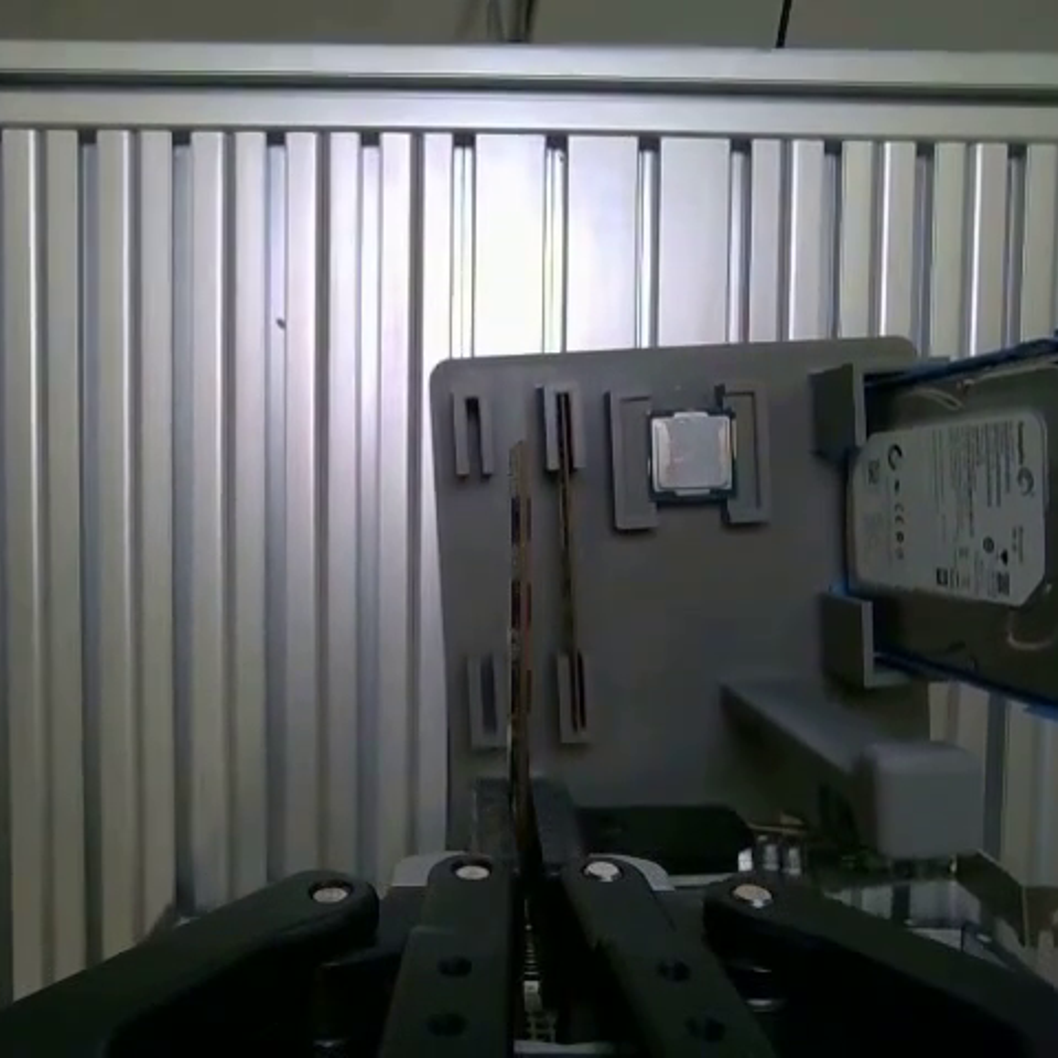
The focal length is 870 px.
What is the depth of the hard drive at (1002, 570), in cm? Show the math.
Actual size ≈ 10.4 cm
Edge pixels: (1002, 353), (1002, 691)
Apparent size = 691 - 353 = 338 px
Depth = focal length · actual size / apparent size = 870 · 10.4 / 338 = 26.8 cm
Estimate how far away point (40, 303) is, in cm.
36.4
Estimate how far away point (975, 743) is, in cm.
37.8
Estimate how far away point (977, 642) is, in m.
0.281
